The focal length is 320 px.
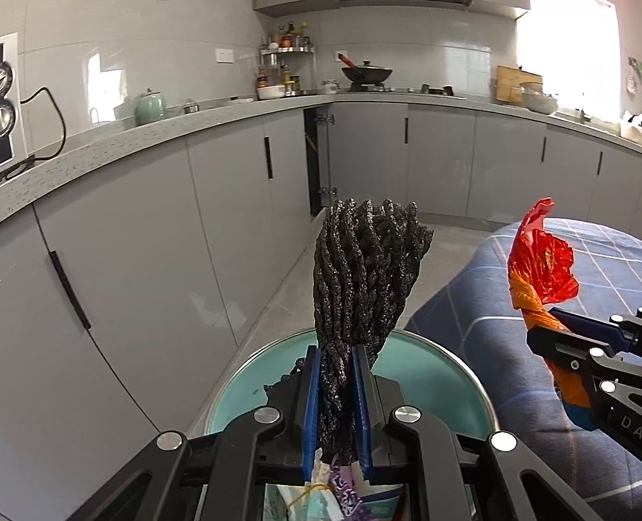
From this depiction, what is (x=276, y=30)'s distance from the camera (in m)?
1.855

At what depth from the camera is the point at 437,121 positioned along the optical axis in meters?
1.505

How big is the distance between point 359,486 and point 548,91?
252.3 cm

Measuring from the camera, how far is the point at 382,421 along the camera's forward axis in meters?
0.074

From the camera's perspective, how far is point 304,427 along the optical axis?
0.232ft

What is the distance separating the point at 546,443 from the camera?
0.458ft

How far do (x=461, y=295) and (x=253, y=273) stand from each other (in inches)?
31.97

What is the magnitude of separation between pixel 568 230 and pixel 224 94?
1.743 m

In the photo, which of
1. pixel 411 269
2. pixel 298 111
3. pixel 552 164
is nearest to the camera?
pixel 411 269

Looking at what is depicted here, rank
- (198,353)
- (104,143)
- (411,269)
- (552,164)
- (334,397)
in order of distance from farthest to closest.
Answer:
(552,164), (198,353), (104,143), (411,269), (334,397)

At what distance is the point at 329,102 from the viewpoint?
1.574 m

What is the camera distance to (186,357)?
0.701m

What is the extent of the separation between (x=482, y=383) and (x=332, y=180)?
1.736 metres

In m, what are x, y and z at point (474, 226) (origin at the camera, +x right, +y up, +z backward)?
(0.923, 0.217, -1.743)

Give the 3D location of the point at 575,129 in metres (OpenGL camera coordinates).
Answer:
(1.416, 0.771, -1.222)

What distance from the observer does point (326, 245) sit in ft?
0.460

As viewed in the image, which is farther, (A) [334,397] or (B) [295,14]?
(B) [295,14]

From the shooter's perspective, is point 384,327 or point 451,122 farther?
point 451,122

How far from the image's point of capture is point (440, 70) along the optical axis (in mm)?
1774

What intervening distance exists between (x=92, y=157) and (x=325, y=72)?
205.6 centimetres

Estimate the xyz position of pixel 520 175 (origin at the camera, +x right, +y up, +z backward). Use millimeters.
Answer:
(1123, 503, -1489)

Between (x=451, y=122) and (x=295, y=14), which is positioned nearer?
(x=451, y=122)

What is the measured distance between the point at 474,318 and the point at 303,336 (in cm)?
16.3
